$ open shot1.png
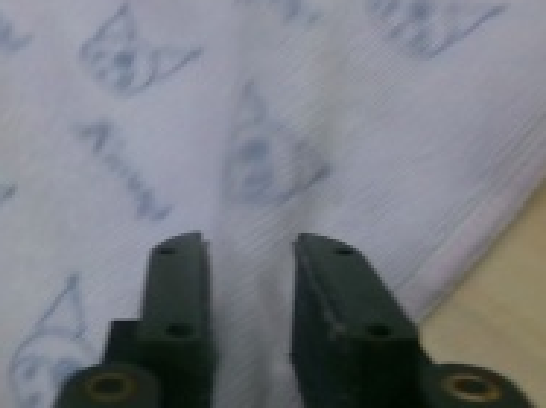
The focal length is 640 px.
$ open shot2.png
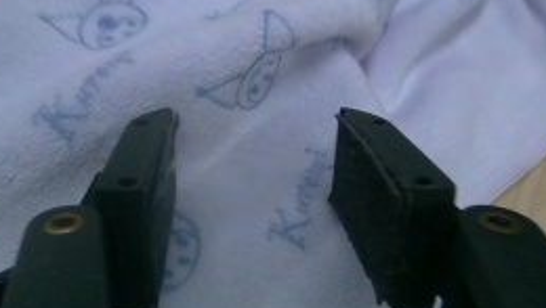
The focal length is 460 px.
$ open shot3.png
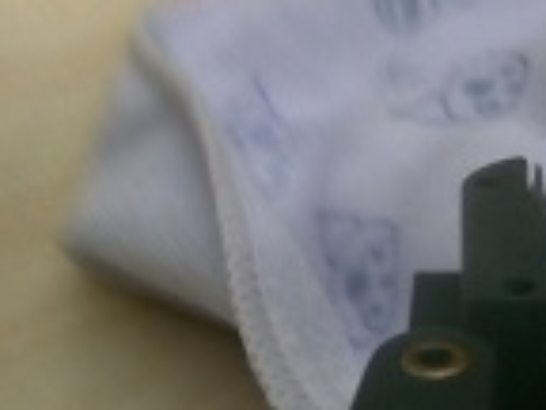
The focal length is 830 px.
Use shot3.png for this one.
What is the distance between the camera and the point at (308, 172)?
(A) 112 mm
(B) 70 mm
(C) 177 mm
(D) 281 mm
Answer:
C
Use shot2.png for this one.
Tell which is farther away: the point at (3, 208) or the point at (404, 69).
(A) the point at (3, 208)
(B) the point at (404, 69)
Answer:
B
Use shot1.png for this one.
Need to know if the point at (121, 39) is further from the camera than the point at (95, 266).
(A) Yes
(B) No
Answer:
A
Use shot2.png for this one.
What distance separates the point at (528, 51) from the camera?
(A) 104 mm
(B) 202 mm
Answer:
B
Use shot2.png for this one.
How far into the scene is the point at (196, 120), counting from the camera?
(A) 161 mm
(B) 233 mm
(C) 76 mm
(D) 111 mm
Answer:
D
